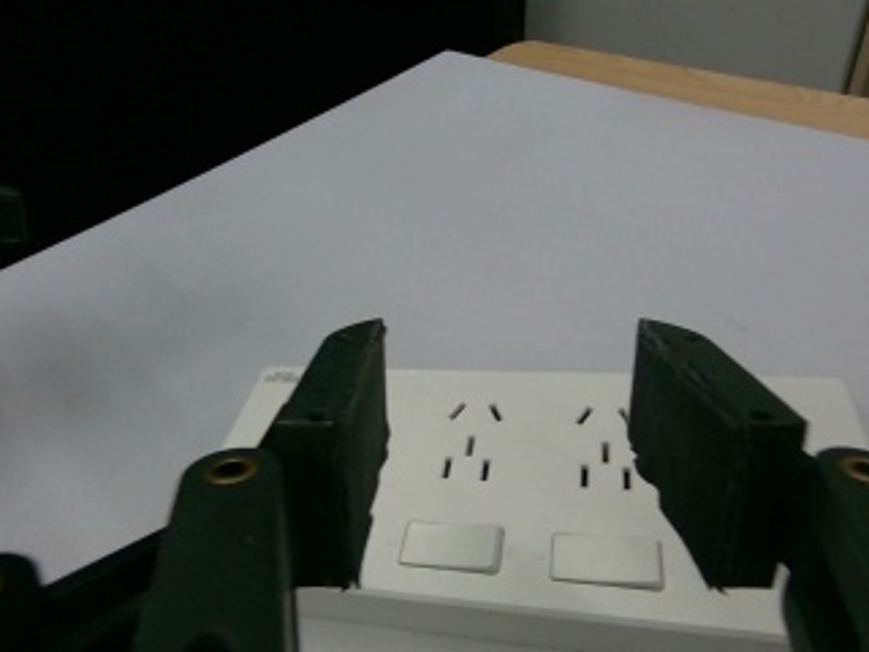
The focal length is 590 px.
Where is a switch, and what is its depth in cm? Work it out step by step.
Location: (452, 547)
Opposite edges: (403, 544), (501, 550)
Span in pixels = √((501 - 403)² + (550 - 544)²) = 98 px
Real span ≈ 2.9 cm
Depth = focal length · real span / span in pixels = 590 · 2.9 / 98 = 17.5 cm
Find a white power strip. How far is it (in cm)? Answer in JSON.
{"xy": [528, 552], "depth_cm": 16.6}
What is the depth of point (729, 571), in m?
0.074
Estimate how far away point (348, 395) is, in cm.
7.9
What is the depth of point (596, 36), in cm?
148.8
